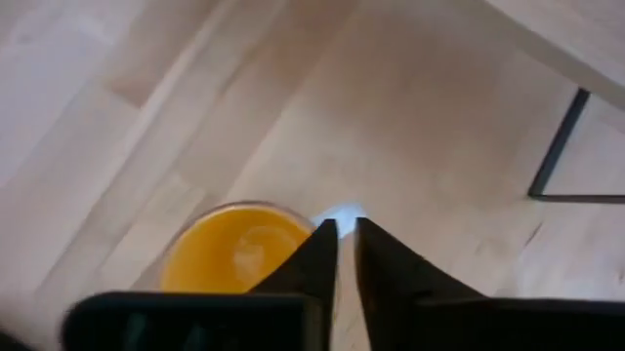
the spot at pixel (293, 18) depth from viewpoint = 26.8 cm.
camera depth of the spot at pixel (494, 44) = 28.6 cm.
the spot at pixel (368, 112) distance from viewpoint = 26.9 cm.
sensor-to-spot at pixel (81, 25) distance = 25.0 cm.
